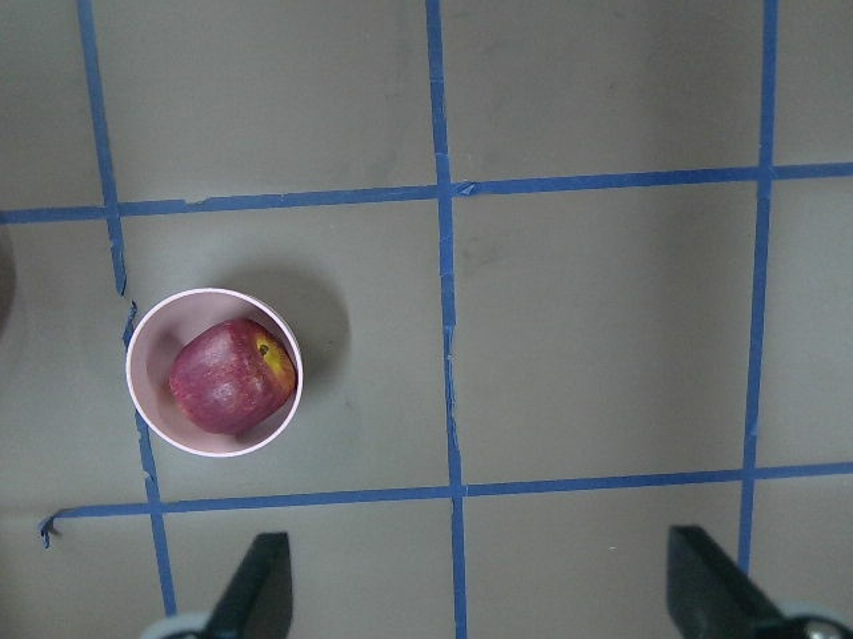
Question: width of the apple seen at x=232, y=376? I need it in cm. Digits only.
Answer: 8.2

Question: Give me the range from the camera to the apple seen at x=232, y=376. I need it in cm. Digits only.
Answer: 42.0

